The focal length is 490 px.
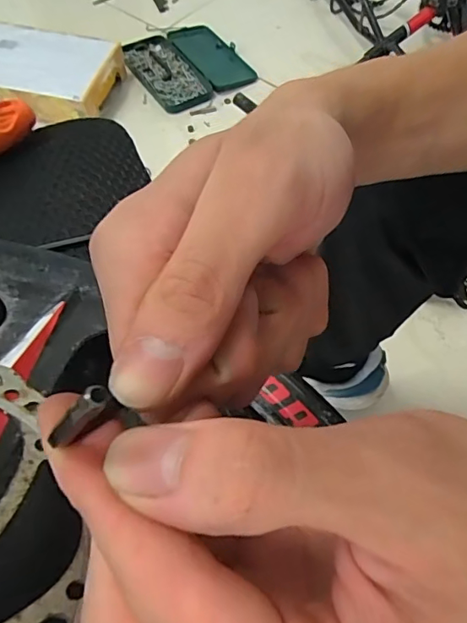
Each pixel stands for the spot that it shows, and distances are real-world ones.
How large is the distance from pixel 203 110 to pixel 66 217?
2.617 ft

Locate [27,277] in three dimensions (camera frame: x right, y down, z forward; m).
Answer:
(-0.118, -0.022, 0.301)

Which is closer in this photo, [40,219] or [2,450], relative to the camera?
[2,450]

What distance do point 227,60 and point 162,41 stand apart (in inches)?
6.55

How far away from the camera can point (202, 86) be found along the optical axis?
1071 millimetres

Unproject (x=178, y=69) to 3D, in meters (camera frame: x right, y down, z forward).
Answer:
(-0.127, -0.561, 1.097)

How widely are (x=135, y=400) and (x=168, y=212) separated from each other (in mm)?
46

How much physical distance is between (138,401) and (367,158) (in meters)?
0.135

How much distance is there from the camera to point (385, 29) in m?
1.171

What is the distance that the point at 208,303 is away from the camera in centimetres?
11.8

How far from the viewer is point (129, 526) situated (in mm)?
101

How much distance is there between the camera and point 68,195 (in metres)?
0.357

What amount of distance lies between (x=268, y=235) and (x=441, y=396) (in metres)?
0.769

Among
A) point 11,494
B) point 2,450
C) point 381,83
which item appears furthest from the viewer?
point 2,450

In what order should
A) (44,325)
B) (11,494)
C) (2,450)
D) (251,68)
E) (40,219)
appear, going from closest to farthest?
1. (11,494)
2. (2,450)
3. (44,325)
4. (40,219)
5. (251,68)

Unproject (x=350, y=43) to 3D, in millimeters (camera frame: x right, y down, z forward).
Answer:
(318, -738, 1246)

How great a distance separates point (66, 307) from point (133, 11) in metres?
1.201

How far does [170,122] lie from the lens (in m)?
1.024

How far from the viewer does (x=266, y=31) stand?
46.89 inches

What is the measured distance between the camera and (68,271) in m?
0.307

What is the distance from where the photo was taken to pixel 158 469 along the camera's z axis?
4.02 inches

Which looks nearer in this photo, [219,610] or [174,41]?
[219,610]

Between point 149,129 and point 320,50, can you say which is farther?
point 320,50
